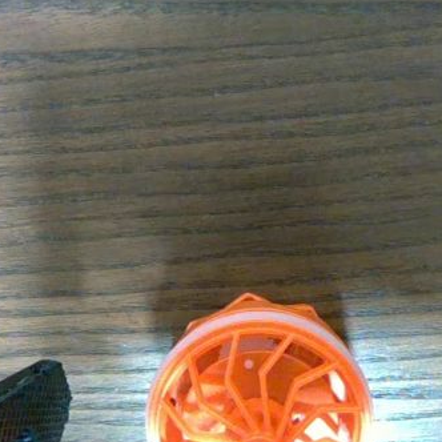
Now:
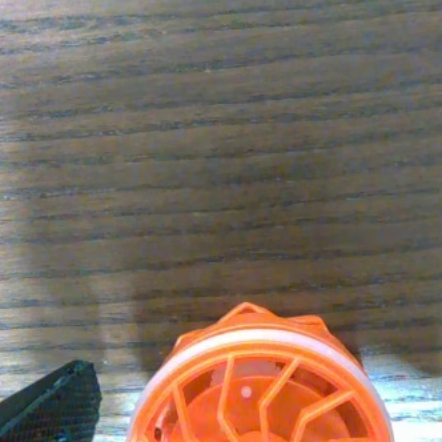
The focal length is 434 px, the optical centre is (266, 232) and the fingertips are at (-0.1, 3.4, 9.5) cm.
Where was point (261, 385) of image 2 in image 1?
[261, 358]
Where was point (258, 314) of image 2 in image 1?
[258, 302]
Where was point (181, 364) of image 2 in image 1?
[193, 341]
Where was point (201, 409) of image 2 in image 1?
[211, 378]
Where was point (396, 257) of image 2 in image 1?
[377, 254]
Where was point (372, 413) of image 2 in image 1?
[353, 381]
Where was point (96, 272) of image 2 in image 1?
[116, 266]
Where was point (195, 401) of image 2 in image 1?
[206, 371]
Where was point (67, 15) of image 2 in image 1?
[97, 47]
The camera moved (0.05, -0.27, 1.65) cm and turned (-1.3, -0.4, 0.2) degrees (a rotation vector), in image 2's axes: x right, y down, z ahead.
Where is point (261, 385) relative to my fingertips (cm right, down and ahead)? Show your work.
In image 1: (261, 358)
Lens distortion: small
Corrected for the turn = (261, 358) rotated by (1.3, 0.4, -0.2) degrees = (264, 347)
Disparity in y = 347 - 385 = -38 px
Pixels from centre = 347 - 232 = 115 px
Depth = (focal length * move down - pixels from centre * move ahead) / disparity = (434 * (-0.27) - 115 * 1.65) / (-38) = (-117.18 - 189.75) / (-38) = -306.93 / (-38) = 8.1 cm
Right of the camera = (x - centre x) * depth / focal length = (261 - 266) * 8.1 / 434 = -0.1 cm
Down from the camera = (y - centre y) * depth / focal length = (385 - 232) * 8.1 / 434 = 2.9 cm
From the fingertips = (right, down, depth) - fingertips = (-0.1, 2.9, 8.1) - (-0.1, 3.4, 9.5) = (0.0, -0.5, -1.4) cm
Between the fingers? maybe
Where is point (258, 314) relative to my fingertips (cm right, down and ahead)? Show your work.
In image 1: (258, 302)
Lens distortion: small
Corrected for the turn = (258, 302) rotated by (1.3, 0.4, -0.2) degrees = (261, 292)
Disparity in y = 292 - 314 = -22 px
Pixels from centre = 292 - 232 = 60 px
Depth = (focal length * move down - pixels from centre * move ahead) / disparity = (434 * (-0.27) - 60 * 1.65) / (-22) = (-117.18 - 99) / (-22) = -216.18 / (-22) = 9.8 cm
Right of the camera = (x - centre x) * depth / focal length = (258 - 266) * 9.8 / 434 = -0.2 cm
Down from the camera = (y - centre y) * depth / focal length = (314 - 232) * 9.8 / 434 = 1.9 cm
From the fingertips = (right, down, depth) - fingertips = (-0.2, 1.9, 9.8) - (-0.1, 3.4, 9.5) = (-0.1, -1.5, 0.3) cm
Between the fingers? maybe
